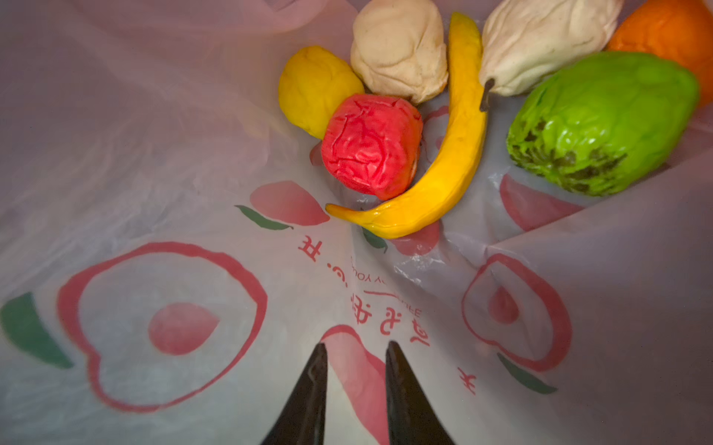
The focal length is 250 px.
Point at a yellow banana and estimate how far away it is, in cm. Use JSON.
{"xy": [427, 201], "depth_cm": 16.8}
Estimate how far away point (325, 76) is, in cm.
19.6
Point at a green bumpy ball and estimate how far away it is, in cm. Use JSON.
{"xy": [598, 127], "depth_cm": 11.3}
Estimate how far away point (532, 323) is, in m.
0.156
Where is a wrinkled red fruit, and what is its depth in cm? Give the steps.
Position in the image: (372, 138)
Edge pixels: (327, 127), (418, 158)
Size in pixels = sqrt((418 - 327)**2 + (158 - 127)**2) = 96 px
Physical size ~ 6.7 cm
Depth = focal length * physical size / size in pixels = 250 * 6.7 / 96 = 17.4 cm
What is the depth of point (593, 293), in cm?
14.9
